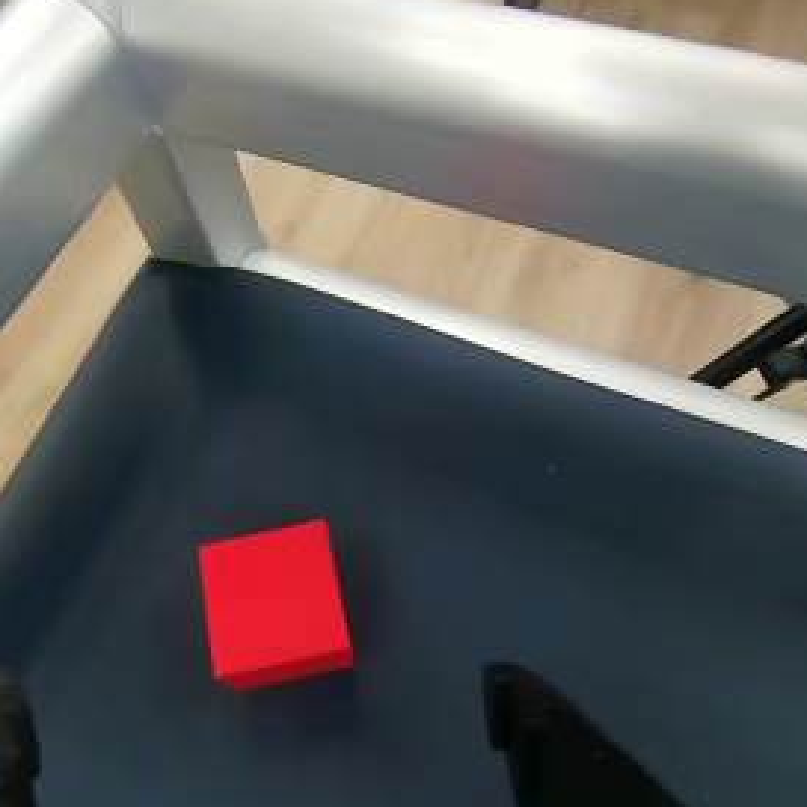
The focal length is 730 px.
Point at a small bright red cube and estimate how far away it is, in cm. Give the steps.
Location: (271, 606)
Edges: (204, 621), (341, 593)
Apparent size = sqrt((341 - 204)**2 + (621 - 593)**2) = 140 px
Actual size ~ 3.0 cm
Depth = focal length * actual size / apparent size = 730 * 3.0 / 140 = 15.6 cm
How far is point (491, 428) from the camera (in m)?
0.20
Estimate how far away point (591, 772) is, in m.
0.09
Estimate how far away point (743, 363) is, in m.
0.52
